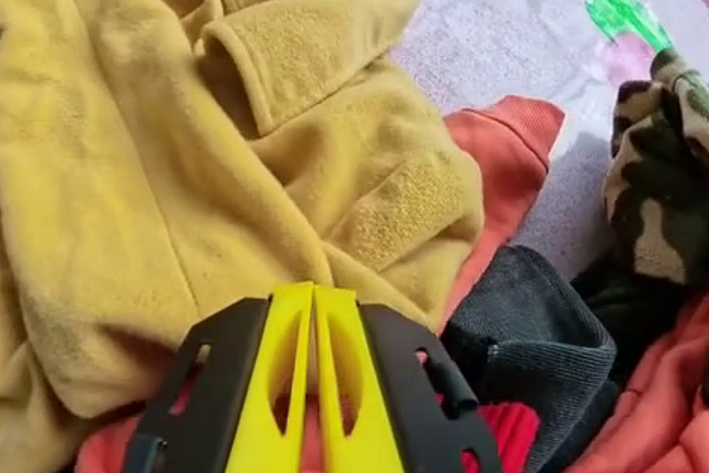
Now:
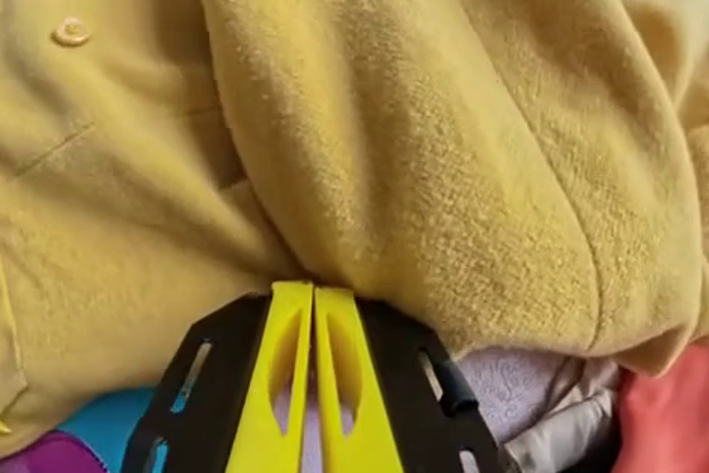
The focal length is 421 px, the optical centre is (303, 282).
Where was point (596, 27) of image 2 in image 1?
[269, 212]
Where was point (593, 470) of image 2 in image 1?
out of view
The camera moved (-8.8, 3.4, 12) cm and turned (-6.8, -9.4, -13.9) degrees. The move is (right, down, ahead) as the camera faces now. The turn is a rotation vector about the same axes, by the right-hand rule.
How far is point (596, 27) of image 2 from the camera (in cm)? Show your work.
Match in image 1: (269, 212)
Lens distortion: too large to triangulate
Depth by eye ≈ 13.3 cm
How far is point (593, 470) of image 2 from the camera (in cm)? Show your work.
Match in image 1: out of view, so can't triangulate
Depth by eye ≈ 17.5 cm
